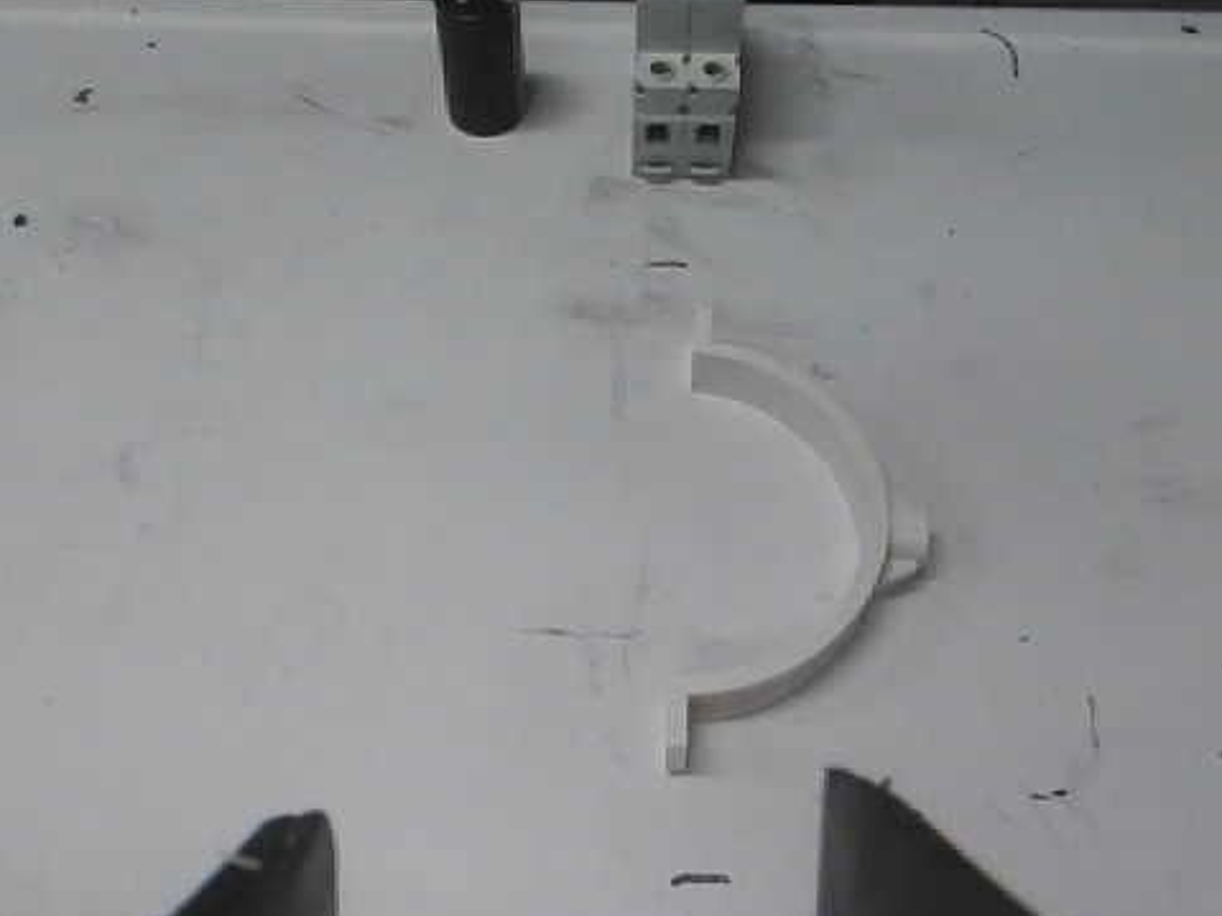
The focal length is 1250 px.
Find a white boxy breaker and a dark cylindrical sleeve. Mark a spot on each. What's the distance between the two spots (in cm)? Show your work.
White boxy breaker: pixel (684, 85), depth ~ 42.1 cm
Dark cylindrical sleeve: pixel (483, 54), depth ~ 44.3 cm
Offset in the image plane ~ 7.1 cm
Depth offset = 44.3 - 42.1 = 2.2 cm
Distance = sqrt(offset in the image plane**2 + depth offset**2) = sqrt(7.1**2 + 2.2**2) = 7.4 cm
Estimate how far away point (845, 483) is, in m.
0.388
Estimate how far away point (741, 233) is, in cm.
44.4
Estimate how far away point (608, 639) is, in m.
0.369
